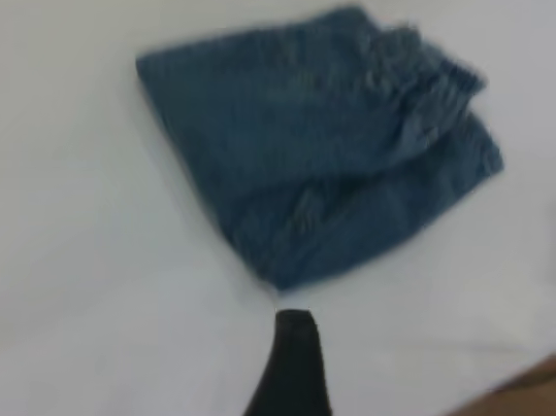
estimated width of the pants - 246 millimetres
